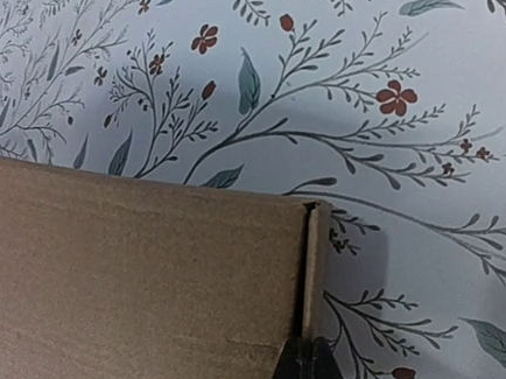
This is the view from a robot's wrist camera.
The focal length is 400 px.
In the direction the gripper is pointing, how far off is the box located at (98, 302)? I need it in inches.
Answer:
~1.0 in.
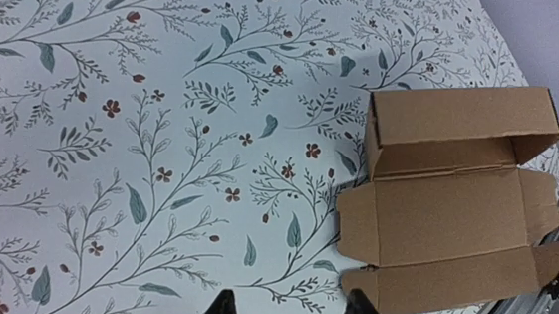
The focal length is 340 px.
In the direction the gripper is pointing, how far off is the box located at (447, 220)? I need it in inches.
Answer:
~7.2 in.
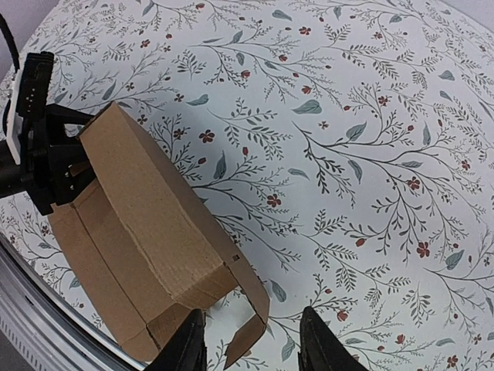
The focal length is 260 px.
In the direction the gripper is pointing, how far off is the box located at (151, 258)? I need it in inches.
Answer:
~3.0 in.
